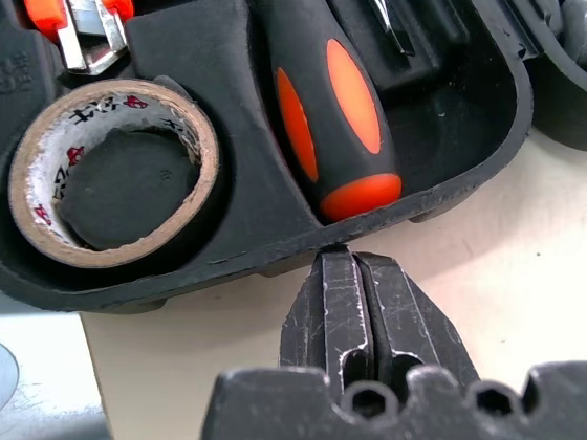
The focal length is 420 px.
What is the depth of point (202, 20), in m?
0.118
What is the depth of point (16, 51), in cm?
11.7
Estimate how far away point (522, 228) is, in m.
0.129
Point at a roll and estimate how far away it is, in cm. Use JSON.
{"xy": [113, 173], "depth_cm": 11.2}
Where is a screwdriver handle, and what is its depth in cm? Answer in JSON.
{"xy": [333, 121], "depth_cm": 10.3}
